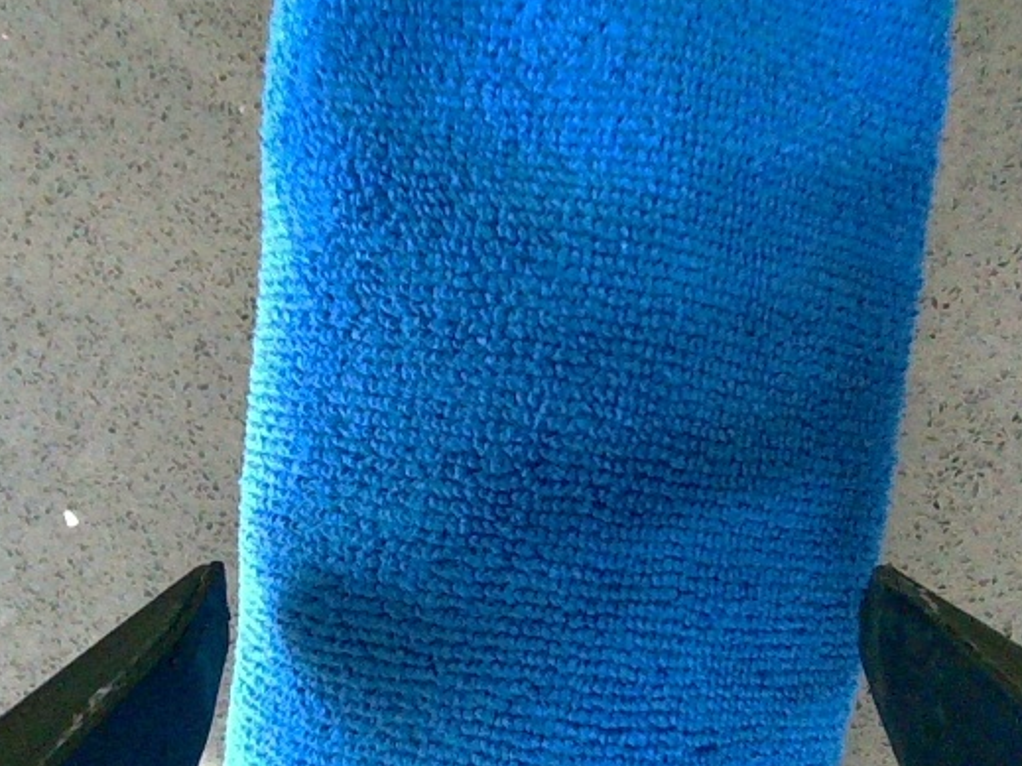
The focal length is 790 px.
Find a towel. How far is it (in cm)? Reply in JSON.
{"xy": [595, 197], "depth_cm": 9.0}
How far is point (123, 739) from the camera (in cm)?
7.5
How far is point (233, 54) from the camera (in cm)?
29.2
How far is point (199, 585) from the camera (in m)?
0.088
